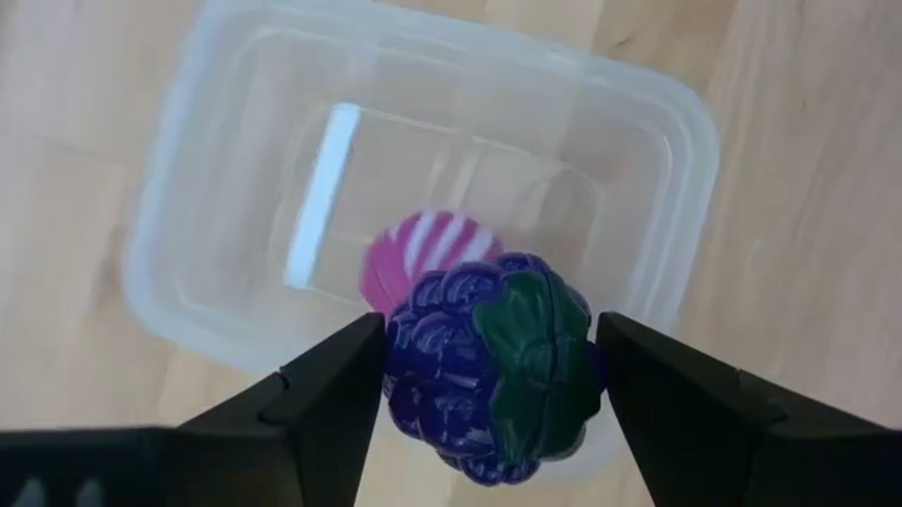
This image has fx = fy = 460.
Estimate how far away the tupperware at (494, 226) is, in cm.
20.0
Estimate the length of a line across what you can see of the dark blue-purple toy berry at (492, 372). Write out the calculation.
Physical span ≈ 4.6 cm
Edge pixels: (387, 396), (597, 349)
Apparent span = √((597 - 387)² + (396 - 349)²) = 215 px
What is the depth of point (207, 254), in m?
0.204
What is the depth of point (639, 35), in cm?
18.0
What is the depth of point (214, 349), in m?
0.204
